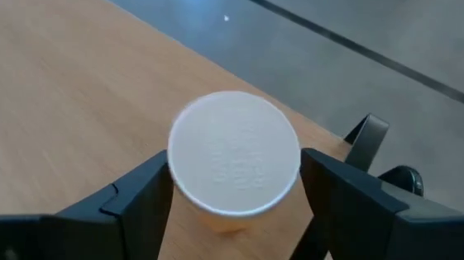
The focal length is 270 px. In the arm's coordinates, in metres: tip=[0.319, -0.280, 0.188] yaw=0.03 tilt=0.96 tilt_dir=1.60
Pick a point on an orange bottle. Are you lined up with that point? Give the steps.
Orange bottle: at (234, 163)
Where the gripper would land if lowered vertically: (242, 159)
Offset right in the image ≈ -0.005 m
Offset up in the image ≈ -0.012 m
Image right, in the arm's axes = (cos(yaw), sin(yaw)) = (cos(0.03), sin(0.03)) = (1.000, 0.030)
Image up, in the arm's axes = (-sin(yaw), cos(yaw)) = (-0.030, 1.000)
Move = offset right × image right + offset up × image up = -0.005 × (1.000, 0.030) + (-0.012) × (-0.030, 1.000) = (-0.005, -0.012) m
Target = tip + move = (0.319, -0.280) + (-0.005, -0.012) = (0.314, -0.292) m
Length of the move = √((-0.005)² + (-0.012)²) = 0.013 m
Lined up (within 0.02 m)? 0.013 < 0.02, so yes
